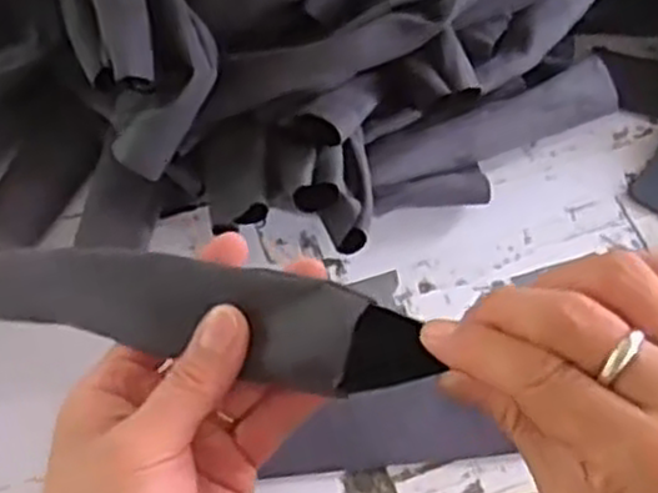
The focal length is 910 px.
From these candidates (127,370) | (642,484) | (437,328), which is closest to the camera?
(642,484)

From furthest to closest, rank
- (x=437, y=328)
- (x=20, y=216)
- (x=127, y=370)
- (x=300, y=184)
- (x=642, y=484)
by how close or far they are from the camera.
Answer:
(x=20, y=216) > (x=300, y=184) > (x=127, y=370) > (x=437, y=328) > (x=642, y=484)

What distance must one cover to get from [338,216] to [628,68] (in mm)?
235

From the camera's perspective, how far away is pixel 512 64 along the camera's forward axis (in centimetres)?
48.1

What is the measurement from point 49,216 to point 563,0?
0.987ft

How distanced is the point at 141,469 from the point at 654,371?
161 millimetres

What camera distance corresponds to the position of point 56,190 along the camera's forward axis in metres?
0.478

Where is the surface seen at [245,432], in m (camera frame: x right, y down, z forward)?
(-0.031, 0.068, 0.334)

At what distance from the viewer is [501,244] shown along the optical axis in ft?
1.569

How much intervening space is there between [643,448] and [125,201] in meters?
0.293

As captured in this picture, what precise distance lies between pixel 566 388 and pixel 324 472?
7.15 inches

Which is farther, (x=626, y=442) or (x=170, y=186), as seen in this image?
(x=170, y=186)

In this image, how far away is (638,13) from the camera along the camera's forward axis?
0.531m

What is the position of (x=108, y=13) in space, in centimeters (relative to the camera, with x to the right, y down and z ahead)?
(-10.0, -10.6, 40.8)

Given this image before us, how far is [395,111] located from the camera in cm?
45.8

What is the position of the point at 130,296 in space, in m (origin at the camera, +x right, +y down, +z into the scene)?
(-0.075, 0.019, 0.343)

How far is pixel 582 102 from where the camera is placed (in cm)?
50.3

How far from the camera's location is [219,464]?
1.083 ft

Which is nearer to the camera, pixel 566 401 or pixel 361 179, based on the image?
pixel 566 401

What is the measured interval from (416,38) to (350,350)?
0.172 m

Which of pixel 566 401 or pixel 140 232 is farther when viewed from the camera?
pixel 140 232

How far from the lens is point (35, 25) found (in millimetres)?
488

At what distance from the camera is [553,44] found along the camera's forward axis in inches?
19.62
